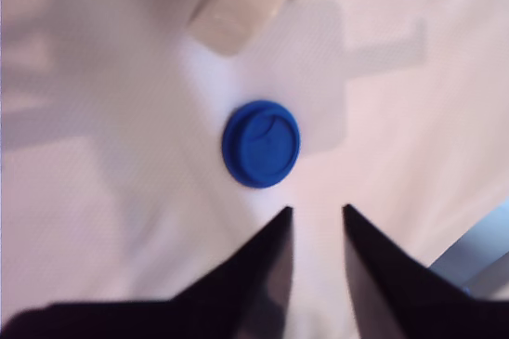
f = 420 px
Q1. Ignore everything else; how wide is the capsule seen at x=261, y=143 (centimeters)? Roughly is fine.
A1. Roughly 4 centimeters.

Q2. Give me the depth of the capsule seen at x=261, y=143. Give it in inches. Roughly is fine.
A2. It's roughly 8 inches from the lens.

